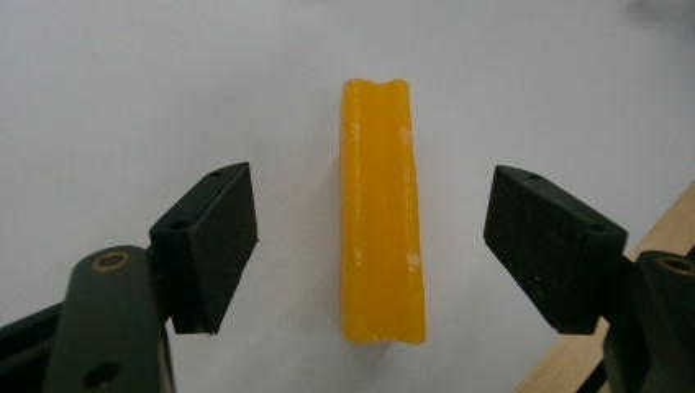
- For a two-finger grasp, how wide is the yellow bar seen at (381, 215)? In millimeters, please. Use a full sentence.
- In reality, the yellow bar seen at (381, 215) is 29 millimeters wide.
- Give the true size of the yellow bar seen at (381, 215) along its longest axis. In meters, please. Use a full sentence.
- The longest visible dimension of the yellow bar seen at (381, 215) is 0.103 meters.
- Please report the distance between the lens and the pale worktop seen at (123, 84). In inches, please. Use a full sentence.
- The pale worktop seen at (123, 84) appears at a camera distance of 8.7 inches.
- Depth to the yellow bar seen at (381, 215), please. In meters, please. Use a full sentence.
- Measured from the camera, the yellow bar seen at (381, 215) is 0.133 meters away.
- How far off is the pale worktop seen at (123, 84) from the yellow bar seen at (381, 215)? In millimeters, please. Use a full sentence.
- A string stretched from the yellow bar seen at (381, 215) to the pale worktop seen at (123, 84) would measure 193 millimeters.
